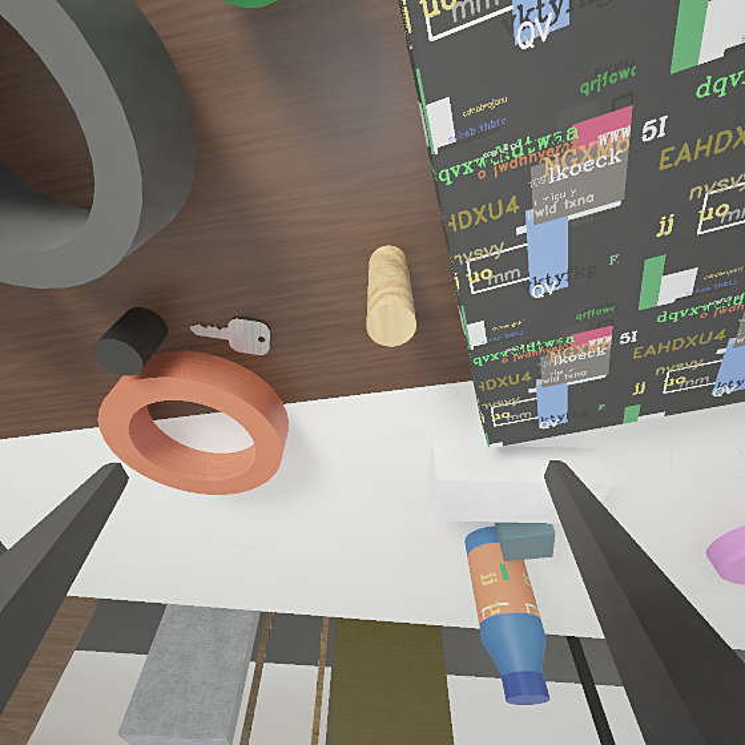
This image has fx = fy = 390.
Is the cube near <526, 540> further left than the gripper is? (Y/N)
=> N.
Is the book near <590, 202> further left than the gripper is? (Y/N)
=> N.
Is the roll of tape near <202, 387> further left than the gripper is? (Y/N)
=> Y.
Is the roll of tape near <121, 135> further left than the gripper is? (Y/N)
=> Y.
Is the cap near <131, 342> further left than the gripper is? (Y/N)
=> Y.
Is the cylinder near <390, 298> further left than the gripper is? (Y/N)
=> N.
